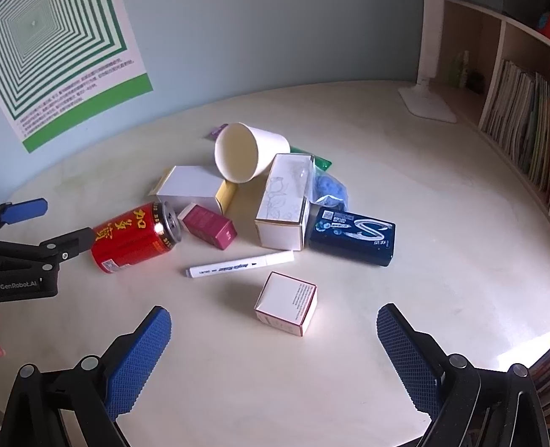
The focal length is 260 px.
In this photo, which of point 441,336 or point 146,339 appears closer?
point 146,339

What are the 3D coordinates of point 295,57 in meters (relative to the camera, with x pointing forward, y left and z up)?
(0.518, -0.049, 0.394)

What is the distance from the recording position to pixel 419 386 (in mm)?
65

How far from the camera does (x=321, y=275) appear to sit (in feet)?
0.861

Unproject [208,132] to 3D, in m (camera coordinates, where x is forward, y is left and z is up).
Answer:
(0.472, 0.129, 0.180)

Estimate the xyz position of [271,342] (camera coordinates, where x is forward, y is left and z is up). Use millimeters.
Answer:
(225, 3, -112)

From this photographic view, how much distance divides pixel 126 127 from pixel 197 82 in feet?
0.742

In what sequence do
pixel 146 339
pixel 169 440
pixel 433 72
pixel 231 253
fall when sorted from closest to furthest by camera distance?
pixel 146 339, pixel 169 440, pixel 231 253, pixel 433 72

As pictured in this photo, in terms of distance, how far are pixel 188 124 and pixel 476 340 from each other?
2.006ft

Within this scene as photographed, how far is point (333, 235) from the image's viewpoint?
10.42 inches

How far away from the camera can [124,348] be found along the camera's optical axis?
0.238 feet

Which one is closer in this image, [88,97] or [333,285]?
[333,285]

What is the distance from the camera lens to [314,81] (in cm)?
57.4

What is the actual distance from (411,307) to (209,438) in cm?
23.5

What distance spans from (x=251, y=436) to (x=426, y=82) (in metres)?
0.711

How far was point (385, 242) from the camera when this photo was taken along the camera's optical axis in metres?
0.252

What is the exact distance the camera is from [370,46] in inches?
19.74

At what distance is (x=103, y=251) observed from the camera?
254 mm

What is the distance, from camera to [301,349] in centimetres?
21.8

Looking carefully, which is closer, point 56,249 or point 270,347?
point 56,249

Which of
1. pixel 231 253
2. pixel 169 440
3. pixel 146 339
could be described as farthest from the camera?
pixel 231 253

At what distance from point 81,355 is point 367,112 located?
62.3 centimetres

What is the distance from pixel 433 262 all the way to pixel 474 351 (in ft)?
0.376
